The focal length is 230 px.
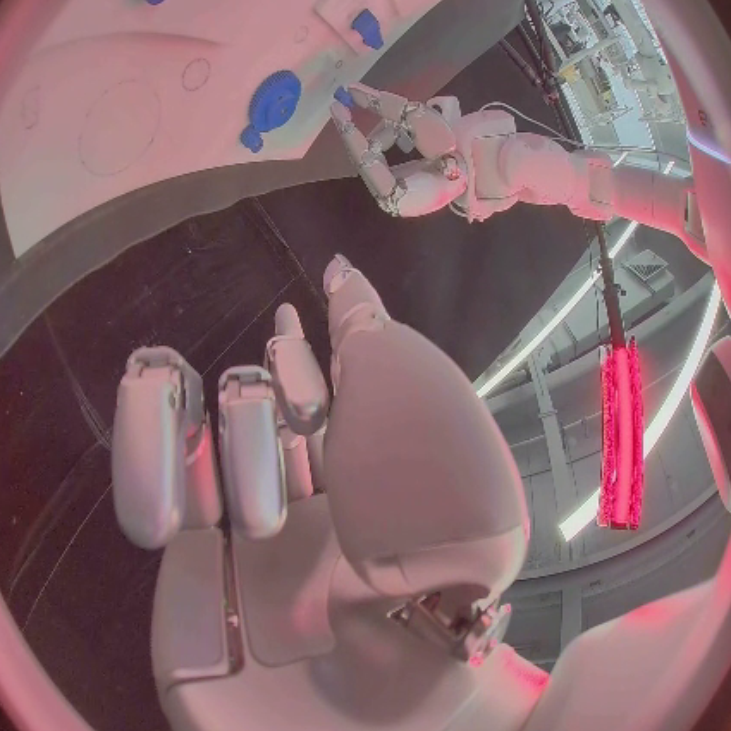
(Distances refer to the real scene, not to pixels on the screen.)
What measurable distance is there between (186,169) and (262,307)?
667mm

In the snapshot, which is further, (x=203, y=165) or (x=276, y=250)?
(x=276, y=250)

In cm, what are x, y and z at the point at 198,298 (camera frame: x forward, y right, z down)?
(58.8, -50.7, -16.1)

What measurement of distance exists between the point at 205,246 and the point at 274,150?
479 mm

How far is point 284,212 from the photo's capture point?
73.2 cm

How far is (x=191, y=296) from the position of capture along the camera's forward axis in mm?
569

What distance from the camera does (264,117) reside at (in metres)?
0.168

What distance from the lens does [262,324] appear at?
792mm

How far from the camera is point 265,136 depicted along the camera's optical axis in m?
0.215

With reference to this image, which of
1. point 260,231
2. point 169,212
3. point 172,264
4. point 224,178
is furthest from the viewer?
point 260,231

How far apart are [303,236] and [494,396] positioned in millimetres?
3047

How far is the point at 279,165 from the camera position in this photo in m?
0.301

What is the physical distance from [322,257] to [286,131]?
1.974ft

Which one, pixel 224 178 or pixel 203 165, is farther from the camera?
pixel 224 178

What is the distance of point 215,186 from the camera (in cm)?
21.6

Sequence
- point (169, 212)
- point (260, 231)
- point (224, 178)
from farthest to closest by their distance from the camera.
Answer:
point (260, 231)
point (224, 178)
point (169, 212)

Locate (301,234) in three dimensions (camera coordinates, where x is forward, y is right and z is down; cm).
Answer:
(78.3, -23.1, -38.4)

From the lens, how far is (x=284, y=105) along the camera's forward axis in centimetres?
17.0

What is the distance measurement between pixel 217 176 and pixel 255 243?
0.573 meters

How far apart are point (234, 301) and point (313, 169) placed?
1.547ft

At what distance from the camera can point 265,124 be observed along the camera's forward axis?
0.576 ft

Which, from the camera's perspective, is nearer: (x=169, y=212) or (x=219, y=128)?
(x=219, y=128)

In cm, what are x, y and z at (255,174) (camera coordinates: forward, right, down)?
(26.9, -15.6, -22.0)
